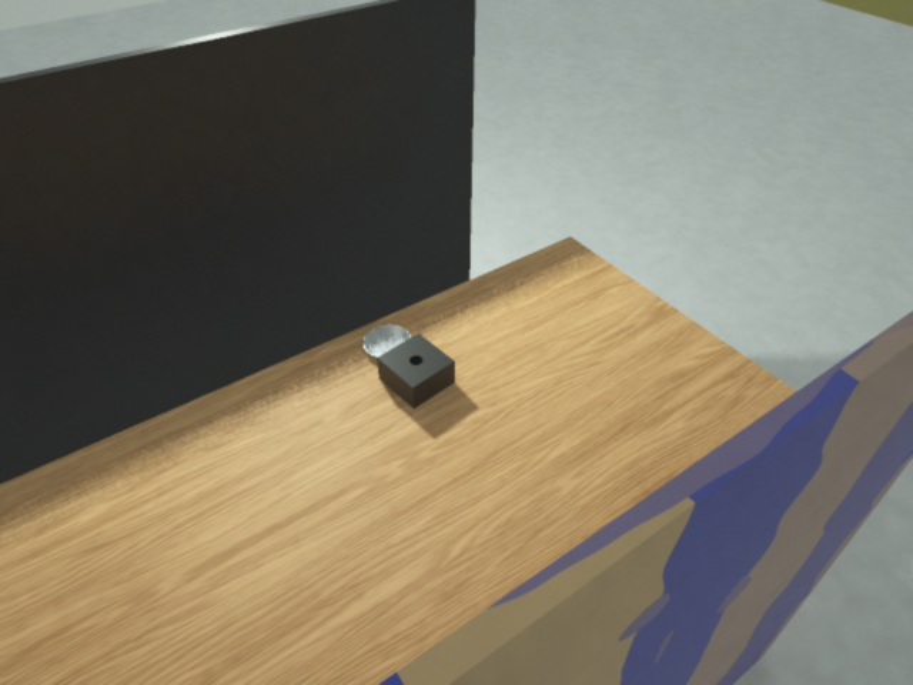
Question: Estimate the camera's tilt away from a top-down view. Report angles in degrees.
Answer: 47 degrees

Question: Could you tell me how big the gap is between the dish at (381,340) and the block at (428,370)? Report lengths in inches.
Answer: 0.3 in

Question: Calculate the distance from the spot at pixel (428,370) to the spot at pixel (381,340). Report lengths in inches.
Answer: 5.8 in

